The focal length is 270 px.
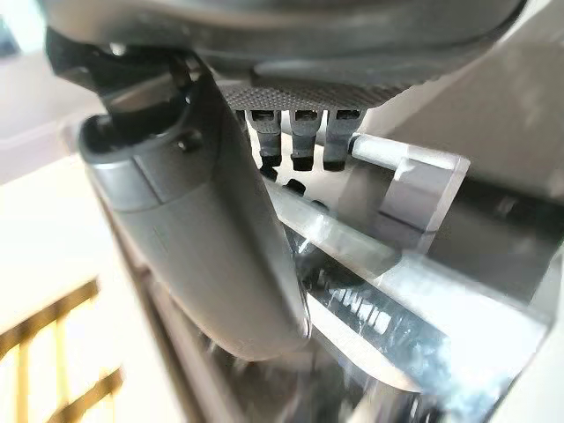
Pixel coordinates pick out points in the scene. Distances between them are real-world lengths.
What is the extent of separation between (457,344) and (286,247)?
2.81 inches

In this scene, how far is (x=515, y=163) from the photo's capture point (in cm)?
17.0

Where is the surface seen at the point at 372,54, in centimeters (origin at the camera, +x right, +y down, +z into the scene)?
(1.8, -3.1, 5.1)

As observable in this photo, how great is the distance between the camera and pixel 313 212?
0.518 ft

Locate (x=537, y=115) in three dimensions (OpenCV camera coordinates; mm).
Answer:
(161, -64, 165)

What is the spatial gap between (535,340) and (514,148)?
0.486ft

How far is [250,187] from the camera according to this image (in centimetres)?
6.4

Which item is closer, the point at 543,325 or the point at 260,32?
the point at 260,32

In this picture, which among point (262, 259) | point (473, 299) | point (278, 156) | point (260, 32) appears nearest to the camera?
point (260, 32)

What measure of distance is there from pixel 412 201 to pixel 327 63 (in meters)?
0.123

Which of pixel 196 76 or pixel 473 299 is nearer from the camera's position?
pixel 196 76

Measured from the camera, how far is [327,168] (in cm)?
17.7

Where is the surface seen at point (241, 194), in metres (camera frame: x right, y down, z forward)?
(-0.009, -0.006, 0.061)

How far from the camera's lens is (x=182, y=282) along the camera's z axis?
66 mm

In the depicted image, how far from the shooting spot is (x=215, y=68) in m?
0.055

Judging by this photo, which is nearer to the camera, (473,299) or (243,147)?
(243,147)

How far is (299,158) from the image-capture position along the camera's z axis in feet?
0.496

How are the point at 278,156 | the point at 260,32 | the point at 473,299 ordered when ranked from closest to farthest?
the point at 260,32 → the point at 473,299 → the point at 278,156

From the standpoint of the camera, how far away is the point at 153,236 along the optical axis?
0.058m

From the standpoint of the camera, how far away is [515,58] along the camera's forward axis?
170 mm

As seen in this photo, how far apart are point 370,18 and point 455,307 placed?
0.112 metres

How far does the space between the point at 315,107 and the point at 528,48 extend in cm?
18.3

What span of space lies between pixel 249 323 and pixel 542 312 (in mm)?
91
